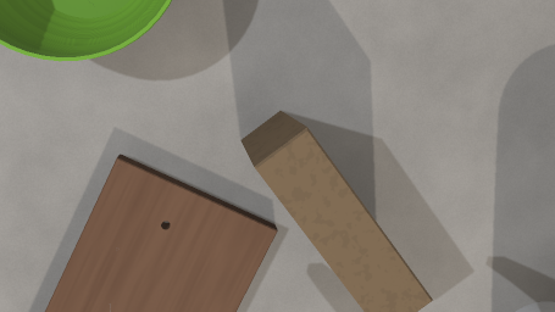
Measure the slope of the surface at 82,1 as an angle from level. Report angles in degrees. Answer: about 0 degrees
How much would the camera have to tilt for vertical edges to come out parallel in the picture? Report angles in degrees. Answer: about 76 degrees
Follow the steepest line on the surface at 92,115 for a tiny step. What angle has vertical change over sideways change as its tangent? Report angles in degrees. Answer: about 0 degrees
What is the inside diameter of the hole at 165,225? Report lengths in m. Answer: about 0.004 metres
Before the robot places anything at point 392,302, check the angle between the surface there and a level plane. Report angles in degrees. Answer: about 0 degrees
